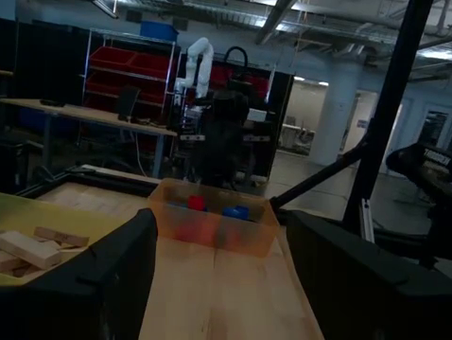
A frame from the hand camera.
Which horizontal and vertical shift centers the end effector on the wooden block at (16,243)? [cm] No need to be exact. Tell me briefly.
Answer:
Slide 23 cm to the left and 15 cm down.
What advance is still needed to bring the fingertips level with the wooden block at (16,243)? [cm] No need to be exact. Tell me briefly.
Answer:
It's 22 cm.
